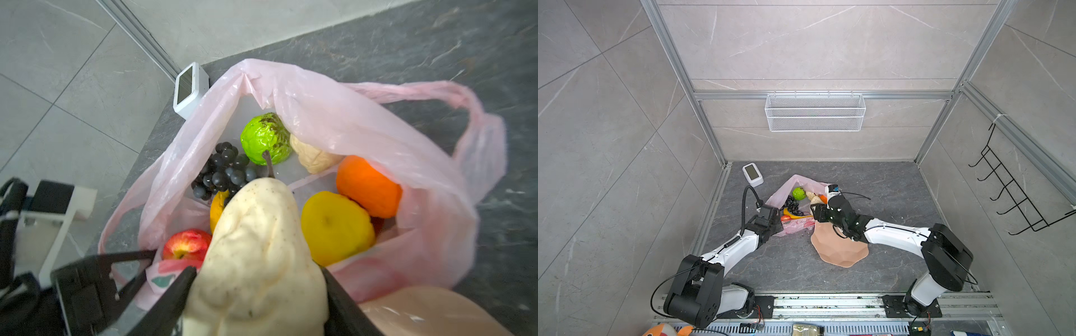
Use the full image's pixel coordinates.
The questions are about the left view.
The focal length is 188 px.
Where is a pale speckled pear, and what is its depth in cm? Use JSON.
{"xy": [256, 233], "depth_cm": 7.7}
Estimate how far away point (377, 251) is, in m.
0.142
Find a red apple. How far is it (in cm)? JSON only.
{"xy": [185, 243], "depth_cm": 22.1}
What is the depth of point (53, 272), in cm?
16.3
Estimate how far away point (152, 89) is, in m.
0.611
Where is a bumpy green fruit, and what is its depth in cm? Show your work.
Location: (265, 139)
Endpoints: (255, 117), (277, 163)
Size in the image = √((277 − 255)² + (163 − 117)²) = 51 px
Actual size ≈ 6.5 cm
Depth = focal length × actual size ÷ size in the image = 188 × 6.5 ÷ 51 = 24.0 cm
